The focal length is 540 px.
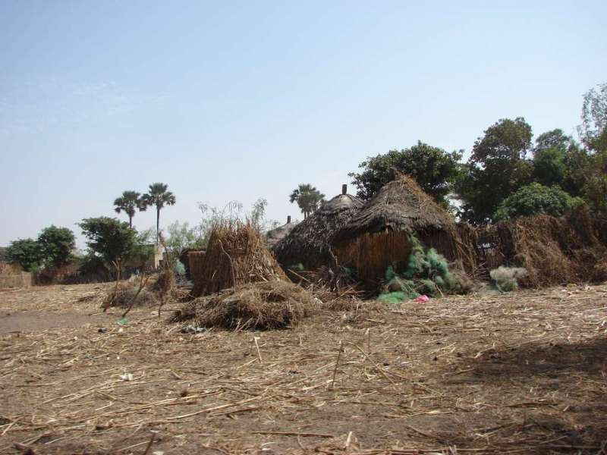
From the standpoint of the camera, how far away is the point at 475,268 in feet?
37.7

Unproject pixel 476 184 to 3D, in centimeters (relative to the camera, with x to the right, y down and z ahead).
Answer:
(883, -219, 2748)

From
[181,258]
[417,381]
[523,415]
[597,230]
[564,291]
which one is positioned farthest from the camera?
[181,258]

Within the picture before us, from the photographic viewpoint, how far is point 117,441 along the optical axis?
3.24 m

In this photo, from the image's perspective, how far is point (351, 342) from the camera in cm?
602

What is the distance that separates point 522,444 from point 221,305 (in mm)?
5492

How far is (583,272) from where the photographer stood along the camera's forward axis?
1085cm

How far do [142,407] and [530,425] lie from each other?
261 cm

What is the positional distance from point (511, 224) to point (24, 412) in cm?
1031

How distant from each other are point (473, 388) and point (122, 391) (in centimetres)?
277

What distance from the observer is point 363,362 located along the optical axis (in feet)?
16.1

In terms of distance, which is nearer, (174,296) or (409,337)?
(409,337)

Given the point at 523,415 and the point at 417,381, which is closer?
the point at 523,415

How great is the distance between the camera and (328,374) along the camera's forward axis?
4574mm

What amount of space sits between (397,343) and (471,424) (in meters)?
2.56

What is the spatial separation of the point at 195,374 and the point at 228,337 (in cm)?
201

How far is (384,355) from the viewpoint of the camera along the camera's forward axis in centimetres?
523

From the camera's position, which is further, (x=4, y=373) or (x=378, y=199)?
(x=378, y=199)

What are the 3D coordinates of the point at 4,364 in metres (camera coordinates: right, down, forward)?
(-3.22, 1.48, 5.79)

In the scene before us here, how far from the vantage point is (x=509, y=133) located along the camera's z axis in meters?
26.5

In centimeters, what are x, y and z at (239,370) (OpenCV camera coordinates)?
(-59, 133, 498)

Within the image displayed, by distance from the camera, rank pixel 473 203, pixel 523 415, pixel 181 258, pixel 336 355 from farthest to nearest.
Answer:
pixel 473 203 > pixel 181 258 > pixel 336 355 > pixel 523 415

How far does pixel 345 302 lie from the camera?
857 centimetres
